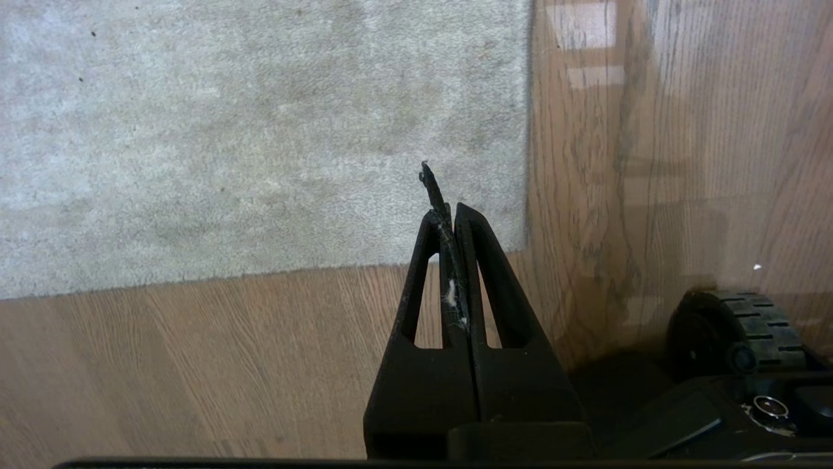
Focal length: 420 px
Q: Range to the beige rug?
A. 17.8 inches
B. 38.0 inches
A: A. 17.8 inches
